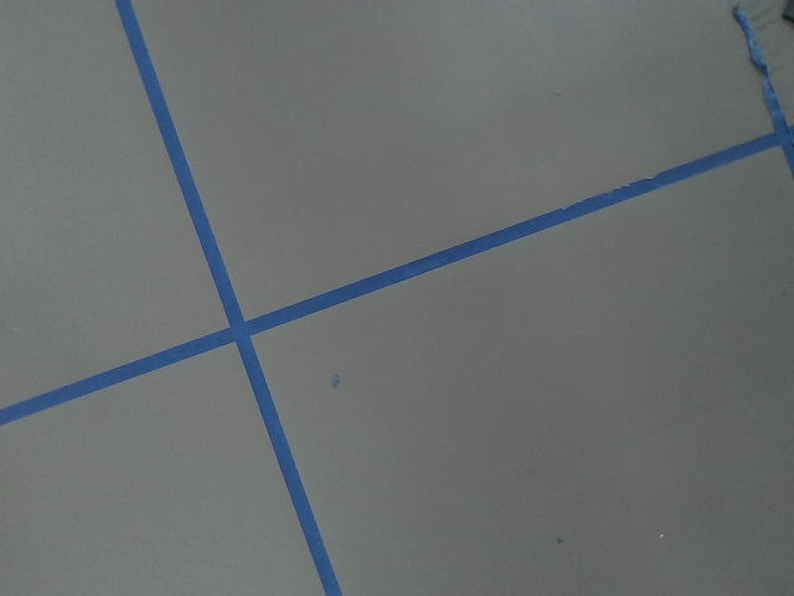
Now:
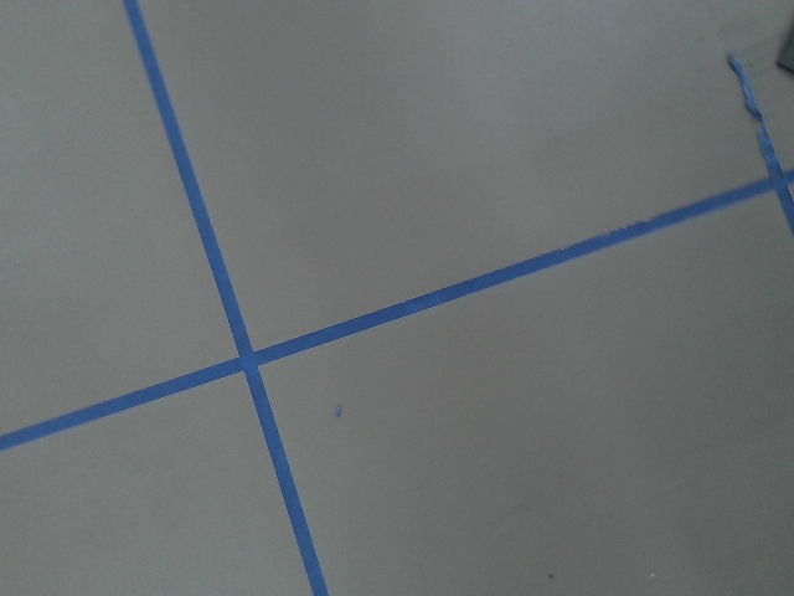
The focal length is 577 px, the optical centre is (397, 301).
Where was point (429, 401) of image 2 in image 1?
[429, 369]
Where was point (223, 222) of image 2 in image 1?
[210, 186]
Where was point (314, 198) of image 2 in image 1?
[305, 159]
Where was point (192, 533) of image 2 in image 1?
[187, 509]
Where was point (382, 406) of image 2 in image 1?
[381, 375]
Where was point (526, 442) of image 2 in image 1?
[529, 408]
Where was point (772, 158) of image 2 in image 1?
[777, 113]
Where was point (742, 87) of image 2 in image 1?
[747, 38]
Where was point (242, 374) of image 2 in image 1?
[233, 344]
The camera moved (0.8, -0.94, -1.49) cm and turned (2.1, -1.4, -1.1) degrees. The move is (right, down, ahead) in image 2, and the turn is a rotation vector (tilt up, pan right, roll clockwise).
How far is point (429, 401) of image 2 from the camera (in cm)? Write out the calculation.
Match in image 1: (429, 369)
Lens distortion: small
Corrected for the turn = (429, 369) rotated by (-2.1, 1.4, 1.1) degrees = (442, 391)
Shift in x = 442 − 429 = 13 px
Pixels from centre = 442 − 397 = 45 px
Depth = (focal length × move right − pixels from centre × move ahead) ÷ shift = (577 × 0.8 − 45 × (-1.49)) ÷ 13 = (461.6 − (-67.05)) ÷ 13 = 528.65 ÷ 13 = 40.7 cm
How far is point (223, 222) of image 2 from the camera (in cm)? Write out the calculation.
Match in image 1: (210, 186)
Lens distortion: small
Corrected for the turn = (210, 186) rotated by (-2.1, 1.4, 1.1) degrees = (229, 205)
Shift in y = 205 − 222 = -17 px
Pixels from centre = 205 − 301 = -96 px
Depth = (focal length × move down − pixels from centre × move ahead) ÷ shift = (577 × (-0.94) − (-96) × (-1.49)) ÷ (-17) = (-542.38 − 143.04) ÷ (-17) = -685.42 ÷ (-17) = 40.3 cm
